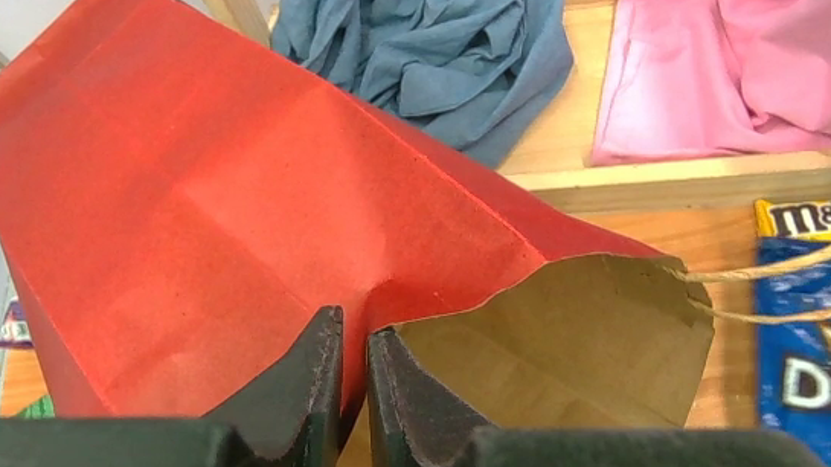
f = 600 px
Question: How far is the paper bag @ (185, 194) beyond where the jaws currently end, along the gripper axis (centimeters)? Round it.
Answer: 6 centimeters

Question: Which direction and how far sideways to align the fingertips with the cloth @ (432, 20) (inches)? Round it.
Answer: 2 inches to the right

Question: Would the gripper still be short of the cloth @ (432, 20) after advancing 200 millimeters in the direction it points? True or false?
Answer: true

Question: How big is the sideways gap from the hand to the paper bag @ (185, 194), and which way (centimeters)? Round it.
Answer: 6 centimeters to the left

